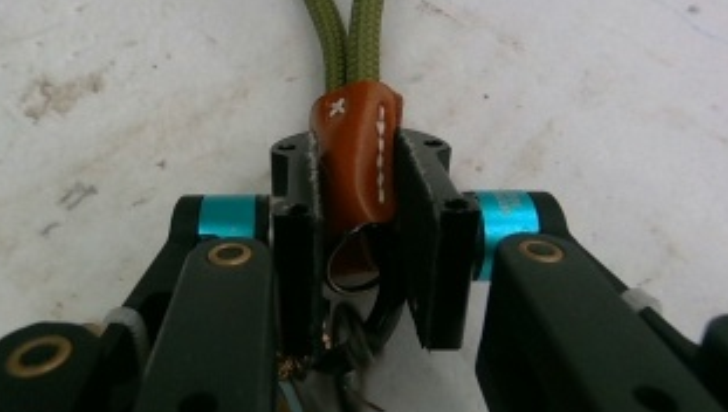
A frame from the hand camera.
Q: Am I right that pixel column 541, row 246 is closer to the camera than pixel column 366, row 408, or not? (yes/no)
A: yes
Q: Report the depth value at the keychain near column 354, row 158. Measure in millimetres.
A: 92
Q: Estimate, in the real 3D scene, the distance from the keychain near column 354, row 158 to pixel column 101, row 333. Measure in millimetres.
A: 50
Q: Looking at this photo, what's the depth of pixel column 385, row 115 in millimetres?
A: 96
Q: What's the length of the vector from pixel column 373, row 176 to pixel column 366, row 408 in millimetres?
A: 44
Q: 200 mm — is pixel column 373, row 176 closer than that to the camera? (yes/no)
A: yes
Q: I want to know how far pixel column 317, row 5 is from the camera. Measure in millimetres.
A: 127
